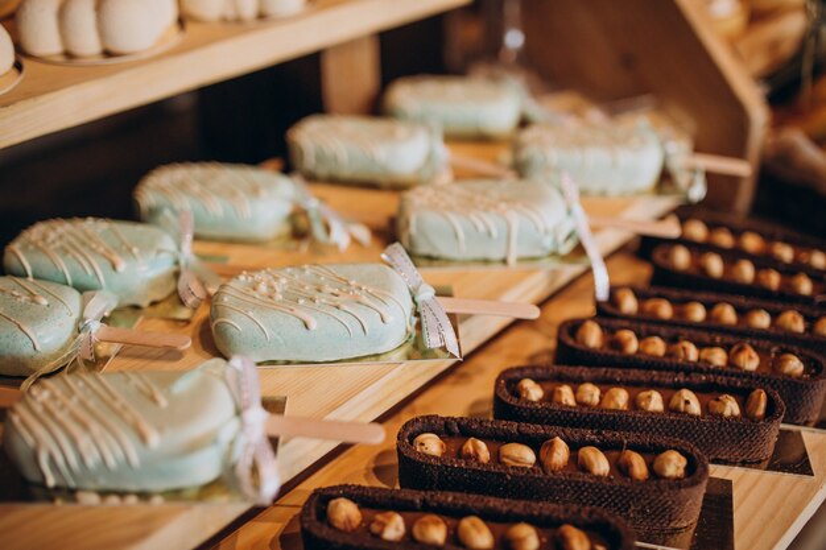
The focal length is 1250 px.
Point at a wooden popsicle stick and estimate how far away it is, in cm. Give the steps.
Pixel: (325, 429)
Endpoints: (267, 425), (384, 434)
Apparent size = sqrt((384 - 267)^2 + (434 - 425)^2) = 117 px
Physical size: about 4.5 cm
Depth = focal length * physical size / apparent size = 1250 * 4.5 / 117 = 48.1 cm
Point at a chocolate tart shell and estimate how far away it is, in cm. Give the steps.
Pixel: (557, 487)
Endpoints: (396, 447), (702, 495)
Apparent size = sqrt((702 - 396)^2 + (495 - 447)^2) = 310 px
Physical size: about 12.1 cm
Depth = focal length * physical size / apparent size = 1250 * 12.1 / 310 = 48.8 cm
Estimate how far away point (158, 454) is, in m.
0.46
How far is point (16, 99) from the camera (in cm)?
51.6
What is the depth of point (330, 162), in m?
0.69
